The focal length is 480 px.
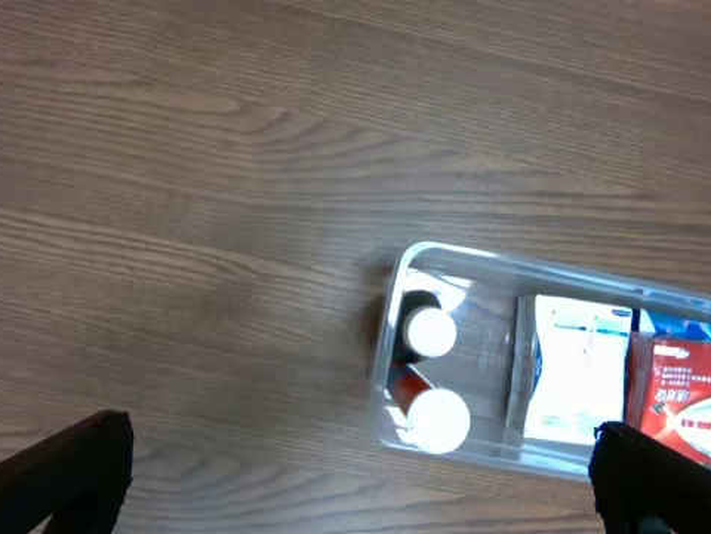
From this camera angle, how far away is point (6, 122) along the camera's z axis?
374mm

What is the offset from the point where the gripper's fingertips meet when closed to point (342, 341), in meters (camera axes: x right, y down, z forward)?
(-0.010, 0.027, 0.296)

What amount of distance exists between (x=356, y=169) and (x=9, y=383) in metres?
0.32

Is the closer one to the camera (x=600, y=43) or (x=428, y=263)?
(x=428, y=263)

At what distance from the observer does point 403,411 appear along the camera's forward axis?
0.27 m

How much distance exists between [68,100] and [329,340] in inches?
11.05

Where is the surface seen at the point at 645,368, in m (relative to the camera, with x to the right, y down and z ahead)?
(0.212, 0.074, 0.347)

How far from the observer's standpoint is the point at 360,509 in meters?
0.39

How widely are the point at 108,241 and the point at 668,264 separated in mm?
475

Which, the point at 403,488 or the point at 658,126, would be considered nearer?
the point at 403,488

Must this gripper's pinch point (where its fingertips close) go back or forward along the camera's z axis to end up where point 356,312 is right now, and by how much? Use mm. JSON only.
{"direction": "forward", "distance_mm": 298}

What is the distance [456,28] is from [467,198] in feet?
0.49

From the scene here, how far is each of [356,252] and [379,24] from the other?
0.20 m

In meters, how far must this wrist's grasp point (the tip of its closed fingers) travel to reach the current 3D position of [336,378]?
0.30

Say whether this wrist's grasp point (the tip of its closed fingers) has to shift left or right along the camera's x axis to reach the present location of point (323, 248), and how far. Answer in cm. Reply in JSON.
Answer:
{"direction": "left", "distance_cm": 2.6}

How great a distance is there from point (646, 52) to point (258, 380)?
0.45 m

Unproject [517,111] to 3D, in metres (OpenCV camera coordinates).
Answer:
(0.141, -0.135, 0.416)

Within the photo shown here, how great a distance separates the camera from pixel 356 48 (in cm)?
40.5

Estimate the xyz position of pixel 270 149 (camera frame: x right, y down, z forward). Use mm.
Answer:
(-69, -96, 393)

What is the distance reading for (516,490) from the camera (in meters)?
0.40

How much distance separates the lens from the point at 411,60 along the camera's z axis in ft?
1.34

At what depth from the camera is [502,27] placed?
0.42 meters

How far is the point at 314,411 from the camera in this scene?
386 mm

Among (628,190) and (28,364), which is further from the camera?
(628,190)

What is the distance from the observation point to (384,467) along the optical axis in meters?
0.39
